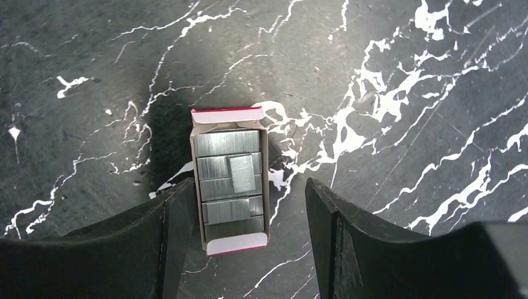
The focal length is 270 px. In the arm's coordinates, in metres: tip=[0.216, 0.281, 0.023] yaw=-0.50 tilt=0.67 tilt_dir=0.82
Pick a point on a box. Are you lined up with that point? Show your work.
Box: pixel (231, 190)
Where the gripper would land, going straight down: (250, 184)
Error right in the image ≈ -0.010 m
Error up in the image ≈ -0.002 m
Image right, in the arm's axes = (cos(yaw), sin(yaw)) = (cos(-0.50), sin(-0.50)) = (0.878, -0.479)
Image up, in the arm's axes = (-sin(yaw), cos(yaw)) = (0.479, 0.878)
Move = error right × image right + error up × image up = -0.010 × (0.878, -0.479) + (-0.002) × (0.479, 0.878) = (-0.010, 0.003) m
Target = tip + move = (0.216, 0.281) + (-0.010, 0.003) = (0.206, 0.284) m
Length of the move = √((-0.010)² + 0.003²) = 0.010 m
Lined up (within 0.02 m)? 0.010 < 0.02, so yes
